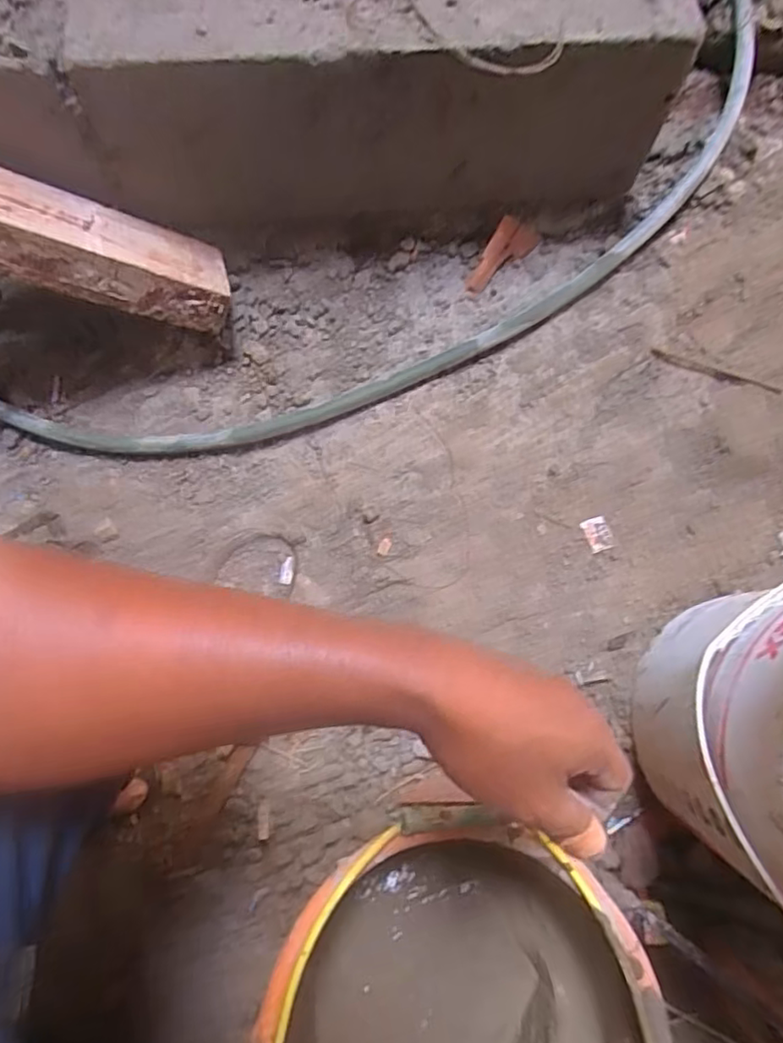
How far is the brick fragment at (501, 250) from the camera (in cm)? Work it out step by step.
Edges: (521, 218), (476, 294)
Real size: about 11.0 cm
Size in pixels = sqrt((521 - 476)^2 + (294 - 218)^2) = 88 px
Focal length: about 610 px
Distance from the camera = focal length * real size / size in pixels = 610 * 11.0 / 88 = 76.2 cm
